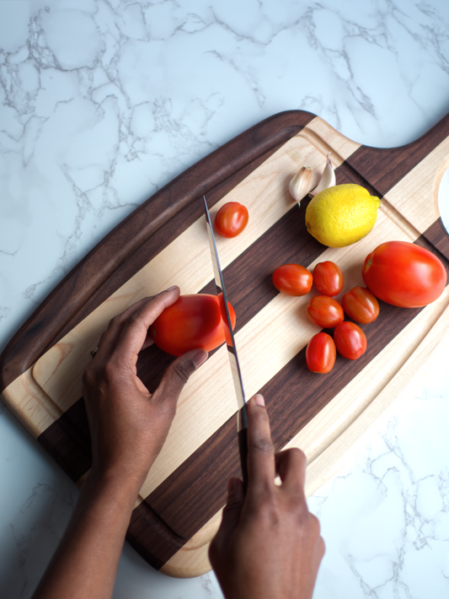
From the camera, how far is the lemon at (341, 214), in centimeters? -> 50.7 cm
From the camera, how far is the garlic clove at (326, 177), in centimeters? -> 54.8 cm
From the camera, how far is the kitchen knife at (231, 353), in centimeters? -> 45.9 cm
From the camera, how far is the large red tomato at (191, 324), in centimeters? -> 48.9 cm
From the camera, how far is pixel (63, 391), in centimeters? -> 51.9 cm
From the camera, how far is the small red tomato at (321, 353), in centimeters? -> 51.0 cm
